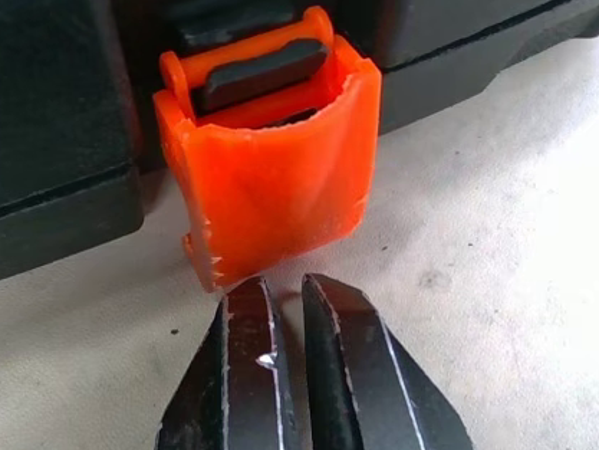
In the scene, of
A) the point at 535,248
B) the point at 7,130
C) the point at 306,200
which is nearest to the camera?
the point at 7,130

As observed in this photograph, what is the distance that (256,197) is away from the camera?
8.2cm

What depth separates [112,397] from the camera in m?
0.091

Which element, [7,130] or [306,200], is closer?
[7,130]

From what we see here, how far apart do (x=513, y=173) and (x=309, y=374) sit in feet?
0.217

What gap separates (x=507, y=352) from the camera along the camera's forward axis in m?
0.102

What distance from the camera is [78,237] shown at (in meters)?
0.090

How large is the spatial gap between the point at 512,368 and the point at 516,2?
0.059m

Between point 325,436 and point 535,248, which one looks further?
point 535,248

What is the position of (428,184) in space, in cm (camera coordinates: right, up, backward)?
(2.6, 0.8, -11.8)

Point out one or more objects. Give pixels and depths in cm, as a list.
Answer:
- orange latch (272, 180): 8.1 cm

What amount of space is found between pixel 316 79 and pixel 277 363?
41mm

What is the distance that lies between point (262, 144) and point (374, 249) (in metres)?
0.043

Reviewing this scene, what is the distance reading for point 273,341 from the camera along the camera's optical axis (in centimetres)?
7.3

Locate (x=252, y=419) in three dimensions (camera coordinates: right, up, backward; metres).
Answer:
(-0.005, -0.022, -0.062)

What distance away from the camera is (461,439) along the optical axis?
0.064m

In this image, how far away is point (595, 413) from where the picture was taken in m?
0.098

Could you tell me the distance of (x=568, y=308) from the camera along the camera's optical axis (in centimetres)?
10.8
